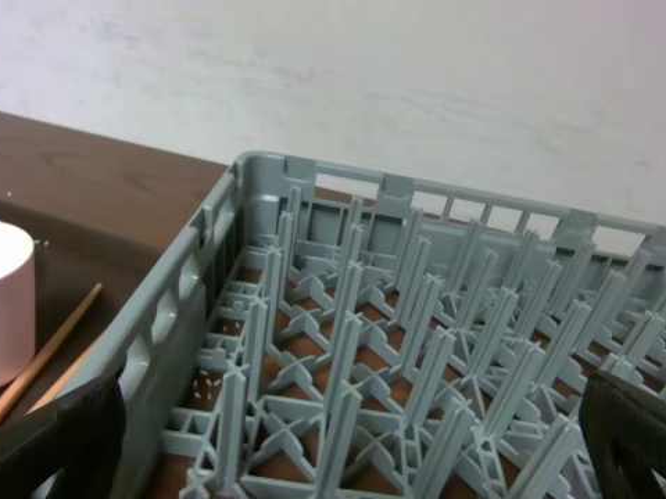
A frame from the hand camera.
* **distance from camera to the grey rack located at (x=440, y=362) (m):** 0.260
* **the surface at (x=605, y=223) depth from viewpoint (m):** 0.436
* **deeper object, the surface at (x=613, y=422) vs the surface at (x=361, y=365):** surface at (x=361, y=365)
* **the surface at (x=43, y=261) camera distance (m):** 0.388
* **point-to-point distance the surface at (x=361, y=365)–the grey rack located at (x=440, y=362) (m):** 0.071
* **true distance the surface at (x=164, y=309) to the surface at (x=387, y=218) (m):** 0.248
